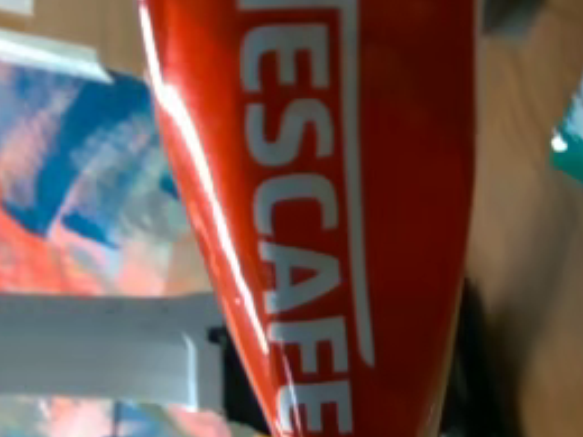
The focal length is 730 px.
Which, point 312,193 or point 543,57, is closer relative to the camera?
point 312,193

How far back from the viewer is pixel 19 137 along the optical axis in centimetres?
103.7

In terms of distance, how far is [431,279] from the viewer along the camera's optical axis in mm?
70

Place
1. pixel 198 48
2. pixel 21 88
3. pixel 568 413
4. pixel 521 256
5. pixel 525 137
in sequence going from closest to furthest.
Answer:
pixel 198 48, pixel 568 413, pixel 521 256, pixel 525 137, pixel 21 88

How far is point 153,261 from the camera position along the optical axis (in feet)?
3.651

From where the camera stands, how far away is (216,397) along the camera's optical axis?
0.417 metres

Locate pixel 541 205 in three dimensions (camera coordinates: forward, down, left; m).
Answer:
(0.442, -0.008, -0.155)

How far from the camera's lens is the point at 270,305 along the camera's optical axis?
7.0 centimetres

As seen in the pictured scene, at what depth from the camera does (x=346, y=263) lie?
0.226ft

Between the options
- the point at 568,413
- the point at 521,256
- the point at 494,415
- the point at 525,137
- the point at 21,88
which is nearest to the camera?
the point at 568,413

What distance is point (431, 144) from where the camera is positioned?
0.067 m

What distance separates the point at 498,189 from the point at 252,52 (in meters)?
0.489

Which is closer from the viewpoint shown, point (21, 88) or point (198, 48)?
point (198, 48)

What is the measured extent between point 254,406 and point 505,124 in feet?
0.947

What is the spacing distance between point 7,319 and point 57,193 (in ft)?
2.209

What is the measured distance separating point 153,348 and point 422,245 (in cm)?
37.2

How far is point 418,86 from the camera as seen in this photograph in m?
0.066

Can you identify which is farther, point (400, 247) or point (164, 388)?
point (164, 388)

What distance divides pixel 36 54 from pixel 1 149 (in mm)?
158

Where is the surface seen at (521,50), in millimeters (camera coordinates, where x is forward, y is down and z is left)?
(553, -127, -175)

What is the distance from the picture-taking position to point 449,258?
0.069 metres

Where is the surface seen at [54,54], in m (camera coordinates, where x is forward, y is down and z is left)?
(0.967, -0.206, 0.298)

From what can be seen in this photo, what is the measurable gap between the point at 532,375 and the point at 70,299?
0.275m
